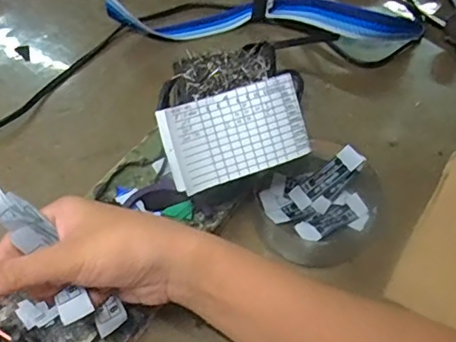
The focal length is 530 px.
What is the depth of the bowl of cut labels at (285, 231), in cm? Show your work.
Opposite edges: (319, 141), (319, 267)
True size ≈ 10.1 cm
Size in pixels = 267 − 141 = 126 px
Distance = focal length × true size / size in pixels = 530 × 10.1 / 126 = 42.5 cm
